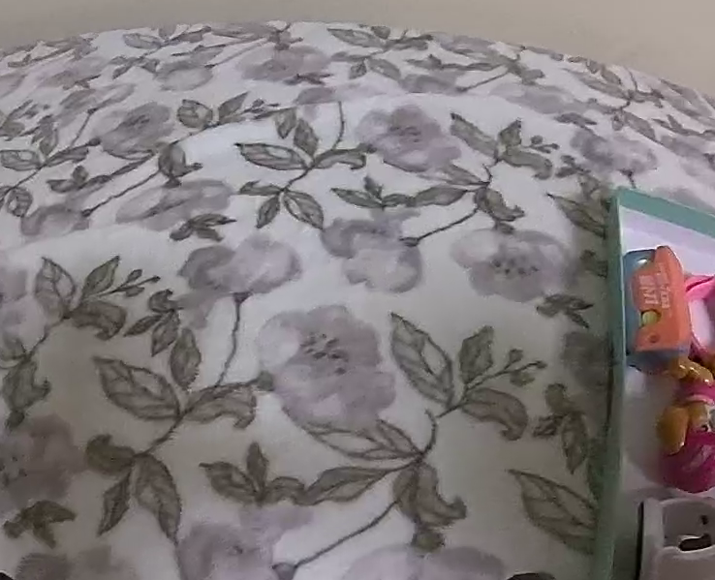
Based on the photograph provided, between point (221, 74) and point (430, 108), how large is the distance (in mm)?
181

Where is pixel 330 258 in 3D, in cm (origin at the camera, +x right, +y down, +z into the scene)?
(-1.5, -1.8, 33.6)

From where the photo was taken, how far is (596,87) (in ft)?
1.556

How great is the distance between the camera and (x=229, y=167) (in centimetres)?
39.1

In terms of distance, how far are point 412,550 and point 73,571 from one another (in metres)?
0.149

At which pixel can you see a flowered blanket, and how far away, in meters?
[161, 369], 0.287 meters

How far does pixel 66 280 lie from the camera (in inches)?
12.84

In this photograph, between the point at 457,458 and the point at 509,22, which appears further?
the point at 509,22

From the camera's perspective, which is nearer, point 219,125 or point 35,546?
point 35,546

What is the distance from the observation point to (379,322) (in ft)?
1.007

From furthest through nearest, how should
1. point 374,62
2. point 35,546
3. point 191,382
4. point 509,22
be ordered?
point 509,22 > point 374,62 > point 191,382 > point 35,546

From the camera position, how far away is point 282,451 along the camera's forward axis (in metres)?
0.258

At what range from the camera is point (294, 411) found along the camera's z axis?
272 mm

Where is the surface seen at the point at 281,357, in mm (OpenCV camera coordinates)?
(-38, 33, 291)

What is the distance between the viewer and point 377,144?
1.331ft

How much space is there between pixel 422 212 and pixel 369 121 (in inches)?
3.94

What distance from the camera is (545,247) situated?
0.346 m

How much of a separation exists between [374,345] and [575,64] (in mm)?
372
